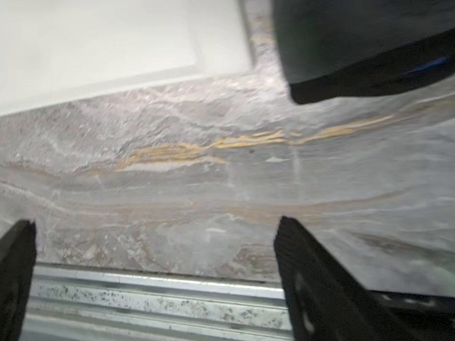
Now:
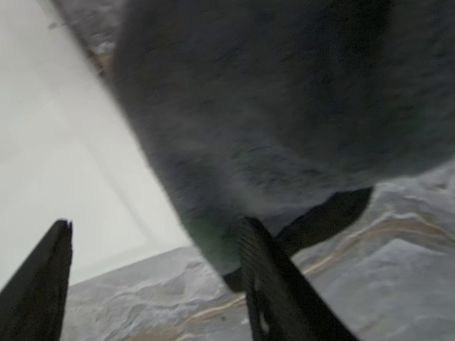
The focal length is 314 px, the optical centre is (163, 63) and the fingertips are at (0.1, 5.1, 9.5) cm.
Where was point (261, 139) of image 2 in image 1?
out of view
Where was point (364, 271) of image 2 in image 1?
[416, 140]
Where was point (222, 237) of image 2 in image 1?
[318, 42]
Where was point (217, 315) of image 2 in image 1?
[247, 146]
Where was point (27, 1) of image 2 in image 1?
out of view
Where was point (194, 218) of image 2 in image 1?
[296, 16]
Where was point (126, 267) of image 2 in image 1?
[169, 84]
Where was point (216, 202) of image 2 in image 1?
[324, 8]
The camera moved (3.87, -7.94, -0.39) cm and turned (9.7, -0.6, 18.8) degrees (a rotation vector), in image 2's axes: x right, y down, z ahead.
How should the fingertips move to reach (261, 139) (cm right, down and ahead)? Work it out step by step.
Match in image 1: out of view, so can't triangulate
Depth ≈ 13.2 cm
Right of the camera ≈ 4.1 cm
Down from the camera ≈ 3.0 cm
Offset = (right, down, depth) - fingertips = (4.1, 3.0, 13.2) - (0.1, 5.1, 9.5) = (4.0, -2.1, 3.7) cm
Between the fingers? no
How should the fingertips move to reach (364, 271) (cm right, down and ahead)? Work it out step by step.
Match in image 1: (416, 140)
Lens distortion: small
With the camera's turn undone = (416, 140) rotated by (-9.7, 0.6, -18.8) degrees = (451, 107)
Shift in y = 107 - 271 = -164 px
Pixels from centre = 107 - 63 = 44 px
Depth = (focal length × move down - pixels from centre × move ahead) / shift = (314 × (-7.94) - 44 × (-0.39)) / (-164) = (-2493.16 - (-17.16)) / (-164) = -2476 / (-164) = 15.1 cm
Right of the camera ≈ 9.7 cm
Down from the camera ≈ 9.4 cm
Offset = (right, down, depth) - fingertips = (9.7, 9.4, 15.1) - (0.1, 5.1, 9.5) = (9.6, 4.3, 5.6) cm
Between the fingers? no
